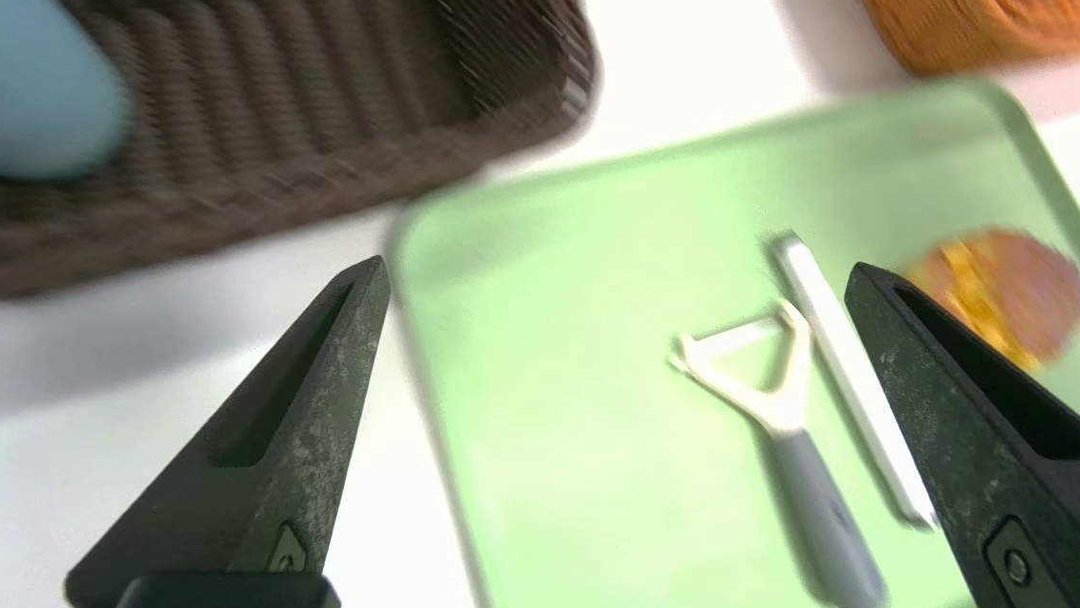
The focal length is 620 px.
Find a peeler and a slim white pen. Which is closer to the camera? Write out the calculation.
Peeler: pixel (839, 549), depth ≈ 26.7 cm
Slim white pen: pixel (839, 343), depth ≈ 30.3 cm
Comparison: 26.7 < 30.3
Answer: peeler
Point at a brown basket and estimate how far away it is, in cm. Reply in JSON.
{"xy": [342, 71], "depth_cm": 31.2}
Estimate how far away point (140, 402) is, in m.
0.264
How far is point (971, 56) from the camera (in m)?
0.351
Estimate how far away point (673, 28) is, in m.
0.364
